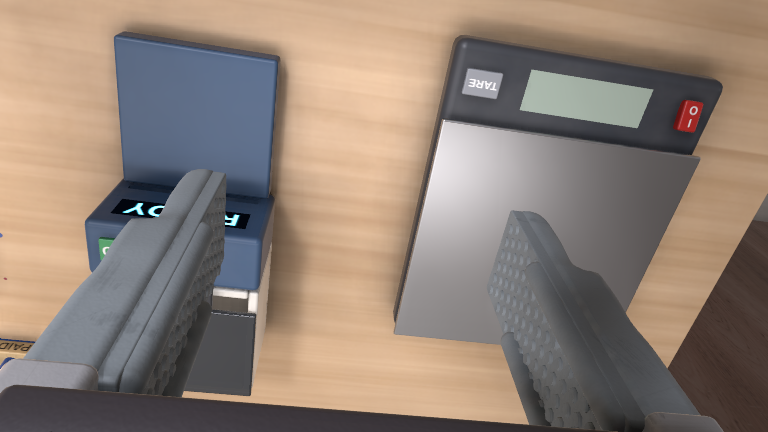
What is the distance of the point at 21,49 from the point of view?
0.41 metres

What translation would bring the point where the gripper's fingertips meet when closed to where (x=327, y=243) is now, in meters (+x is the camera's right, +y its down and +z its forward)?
(-0.048, 0.021, 0.351)

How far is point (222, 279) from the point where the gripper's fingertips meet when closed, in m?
0.29

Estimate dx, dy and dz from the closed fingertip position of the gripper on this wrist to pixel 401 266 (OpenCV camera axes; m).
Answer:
(0.022, 0.044, 0.368)

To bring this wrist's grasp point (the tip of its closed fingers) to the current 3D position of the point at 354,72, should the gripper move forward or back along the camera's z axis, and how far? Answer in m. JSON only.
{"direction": "forward", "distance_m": 0.274}

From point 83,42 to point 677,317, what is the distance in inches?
24.37

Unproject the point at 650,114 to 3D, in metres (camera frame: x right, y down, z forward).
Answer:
(0.213, -0.081, 0.425)

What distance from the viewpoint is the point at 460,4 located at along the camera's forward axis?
1.333 ft

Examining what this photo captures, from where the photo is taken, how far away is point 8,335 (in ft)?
1.77

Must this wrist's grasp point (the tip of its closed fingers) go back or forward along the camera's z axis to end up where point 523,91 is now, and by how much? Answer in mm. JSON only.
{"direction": "forward", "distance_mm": 258}

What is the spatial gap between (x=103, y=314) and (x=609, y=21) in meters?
0.43

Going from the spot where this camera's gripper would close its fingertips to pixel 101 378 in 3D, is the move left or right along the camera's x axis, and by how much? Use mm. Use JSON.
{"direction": "left", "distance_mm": 35}

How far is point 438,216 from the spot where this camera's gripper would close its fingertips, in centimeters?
30.3

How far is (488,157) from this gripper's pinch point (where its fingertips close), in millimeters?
293

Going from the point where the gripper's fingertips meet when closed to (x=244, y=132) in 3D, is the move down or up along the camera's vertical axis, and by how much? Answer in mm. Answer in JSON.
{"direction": "up", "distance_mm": 72}

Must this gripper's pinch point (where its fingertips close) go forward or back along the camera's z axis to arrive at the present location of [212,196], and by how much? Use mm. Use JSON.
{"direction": "back", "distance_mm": 25}

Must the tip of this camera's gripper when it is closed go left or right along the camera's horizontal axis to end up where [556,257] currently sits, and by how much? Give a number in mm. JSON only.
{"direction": "right", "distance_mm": 48}

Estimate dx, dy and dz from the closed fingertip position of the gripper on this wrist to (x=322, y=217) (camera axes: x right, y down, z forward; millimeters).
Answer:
(-52, -4, 338)

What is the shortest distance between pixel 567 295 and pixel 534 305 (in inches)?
0.50

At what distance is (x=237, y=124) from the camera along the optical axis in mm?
424
